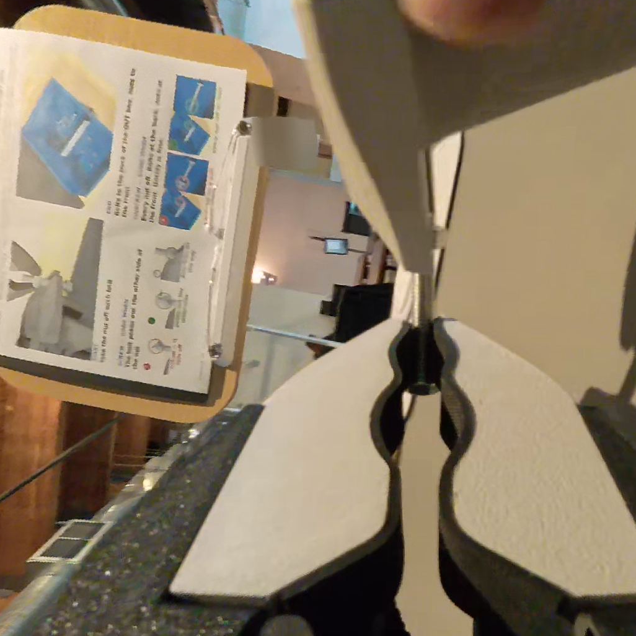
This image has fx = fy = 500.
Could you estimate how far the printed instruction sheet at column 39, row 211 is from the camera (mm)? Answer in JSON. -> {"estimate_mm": 516}
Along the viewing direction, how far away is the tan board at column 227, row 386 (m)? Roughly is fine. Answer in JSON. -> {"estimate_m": 0.48}
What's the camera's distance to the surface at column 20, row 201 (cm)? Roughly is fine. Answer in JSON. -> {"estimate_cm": 52}
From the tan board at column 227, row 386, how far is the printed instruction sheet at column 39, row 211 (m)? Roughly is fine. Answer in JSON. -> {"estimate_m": 0.22}
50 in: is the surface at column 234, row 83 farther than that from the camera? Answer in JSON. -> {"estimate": false}
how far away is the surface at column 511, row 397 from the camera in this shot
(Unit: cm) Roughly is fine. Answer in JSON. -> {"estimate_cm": 9}
